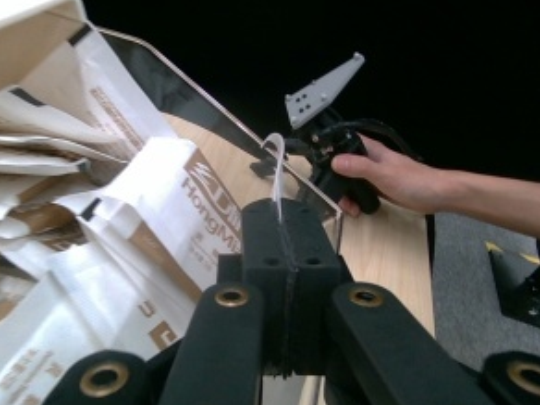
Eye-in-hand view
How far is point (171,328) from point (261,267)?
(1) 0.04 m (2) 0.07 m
1

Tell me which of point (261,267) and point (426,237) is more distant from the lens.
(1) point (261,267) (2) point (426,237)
2

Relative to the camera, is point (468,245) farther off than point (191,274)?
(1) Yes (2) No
1

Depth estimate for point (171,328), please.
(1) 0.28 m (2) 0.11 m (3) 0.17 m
2

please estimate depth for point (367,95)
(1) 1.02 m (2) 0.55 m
2

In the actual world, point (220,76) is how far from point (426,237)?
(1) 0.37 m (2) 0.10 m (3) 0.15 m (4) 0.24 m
1

